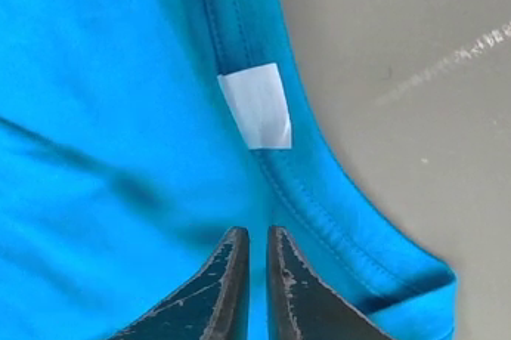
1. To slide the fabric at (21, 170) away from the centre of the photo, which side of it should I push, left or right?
right
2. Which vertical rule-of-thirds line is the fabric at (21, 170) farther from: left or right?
right
